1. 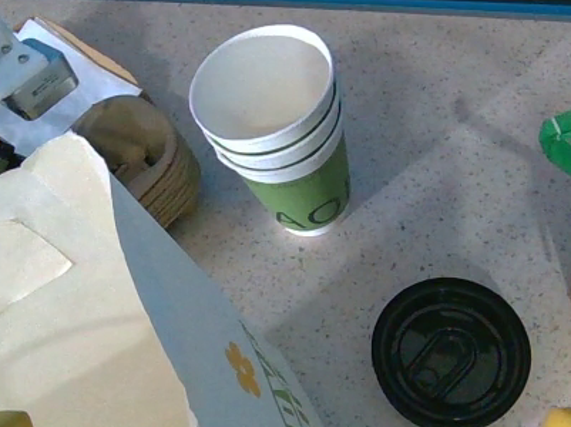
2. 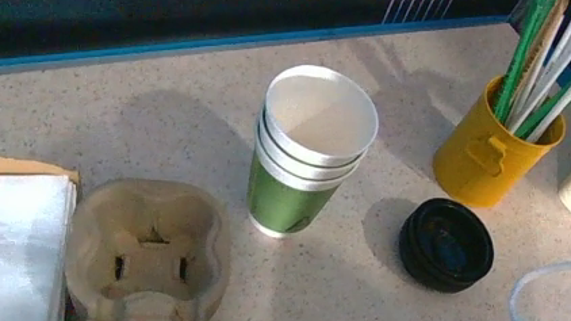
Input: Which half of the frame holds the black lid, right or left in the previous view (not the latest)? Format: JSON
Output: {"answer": "right"}
